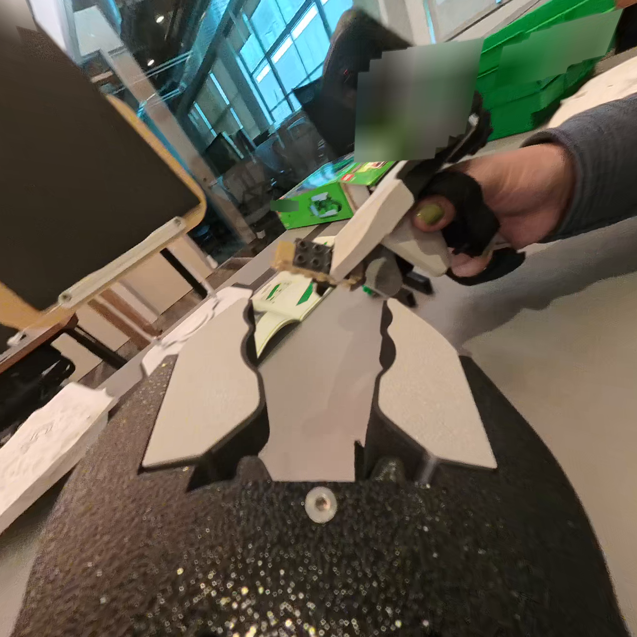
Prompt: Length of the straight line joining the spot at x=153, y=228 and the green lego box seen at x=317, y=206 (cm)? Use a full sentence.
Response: The direct distance between the spot at x=153, y=228 and the green lego box seen at x=317, y=206 works out to 31.9 cm.

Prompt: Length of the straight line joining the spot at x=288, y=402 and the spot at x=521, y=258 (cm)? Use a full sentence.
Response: The direct distance between the spot at x=288, y=402 and the spot at x=521, y=258 works out to 21.9 cm.

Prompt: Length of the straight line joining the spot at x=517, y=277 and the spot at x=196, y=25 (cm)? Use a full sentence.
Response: The direct distance between the spot at x=517, y=277 and the spot at x=196, y=25 works out to 600.6 cm.

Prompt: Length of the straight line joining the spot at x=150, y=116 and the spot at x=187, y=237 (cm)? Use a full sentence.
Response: The direct distance between the spot at x=150, y=116 and the spot at x=187, y=237 works out to 137.9 cm.

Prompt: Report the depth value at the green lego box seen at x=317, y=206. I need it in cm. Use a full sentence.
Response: The green lego box seen at x=317, y=206 lies at roughly 58.1 cm from the camera.

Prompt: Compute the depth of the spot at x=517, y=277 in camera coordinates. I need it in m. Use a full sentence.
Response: The spot at x=517, y=277 appears at a camera distance of 0.226 m.

